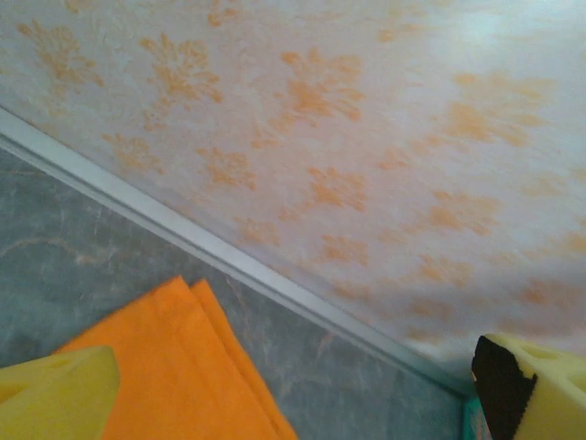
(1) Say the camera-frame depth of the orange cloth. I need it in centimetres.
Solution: 31.8cm
